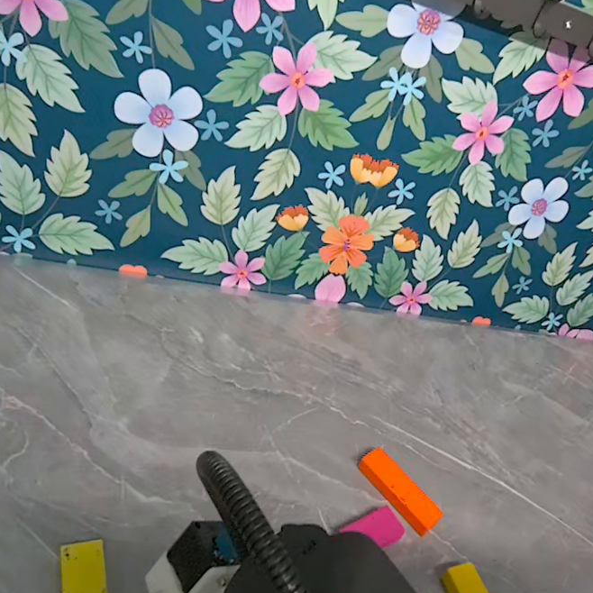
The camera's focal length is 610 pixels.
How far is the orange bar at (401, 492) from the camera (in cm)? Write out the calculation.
Physical size ≈ 9.0 cm
Edge pixels: (366, 455), (434, 527)
Size in pixels = √((434 - 366)² + (527 - 455)²) = 99 px
Distance = focal length · physical size / size in pixels = 610 · 9.0 / 99 = 55.5 cm
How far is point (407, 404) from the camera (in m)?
0.704
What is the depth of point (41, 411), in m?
0.530
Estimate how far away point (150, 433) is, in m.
0.551
